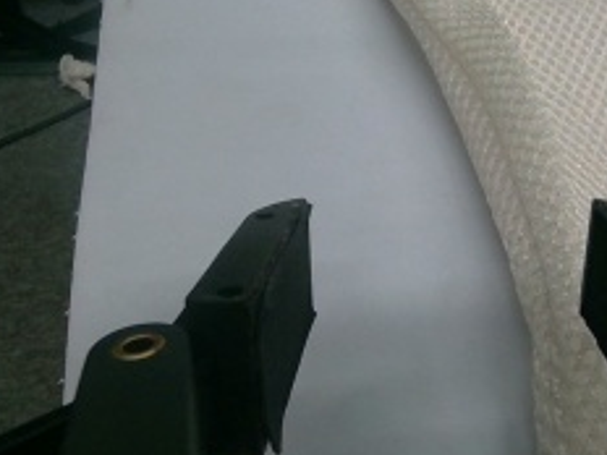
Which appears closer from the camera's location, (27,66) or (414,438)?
(414,438)

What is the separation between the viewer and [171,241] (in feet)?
0.501

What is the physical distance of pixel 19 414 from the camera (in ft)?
2.709

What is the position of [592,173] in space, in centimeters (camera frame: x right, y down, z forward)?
(8.7, -1.6, 15.9)

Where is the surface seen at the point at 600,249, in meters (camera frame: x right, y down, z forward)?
(0.049, 0.004, 0.088)

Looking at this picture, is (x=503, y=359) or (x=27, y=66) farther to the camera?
(x=27, y=66)

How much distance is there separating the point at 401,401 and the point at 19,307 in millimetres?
907

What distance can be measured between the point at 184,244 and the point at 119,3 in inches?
4.35

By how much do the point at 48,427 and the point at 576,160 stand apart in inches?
5.90

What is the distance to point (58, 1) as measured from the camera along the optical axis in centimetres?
121.1

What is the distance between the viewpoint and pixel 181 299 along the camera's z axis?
143 mm

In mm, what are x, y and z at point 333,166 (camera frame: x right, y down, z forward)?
(9, -18, 165)

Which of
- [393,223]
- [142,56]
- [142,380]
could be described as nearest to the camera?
[142,380]

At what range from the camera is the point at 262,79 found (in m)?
0.188

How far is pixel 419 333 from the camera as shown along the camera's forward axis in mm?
132

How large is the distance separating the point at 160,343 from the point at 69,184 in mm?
1062

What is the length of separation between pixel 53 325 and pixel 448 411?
34.47 inches

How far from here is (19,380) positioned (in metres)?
0.852

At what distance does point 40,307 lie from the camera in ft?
3.003

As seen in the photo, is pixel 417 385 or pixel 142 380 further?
pixel 417 385

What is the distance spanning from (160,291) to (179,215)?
2.2cm

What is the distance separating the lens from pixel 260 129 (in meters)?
0.175

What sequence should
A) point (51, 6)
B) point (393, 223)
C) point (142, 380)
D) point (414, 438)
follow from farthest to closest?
point (51, 6)
point (393, 223)
point (414, 438)
point (142, 380)
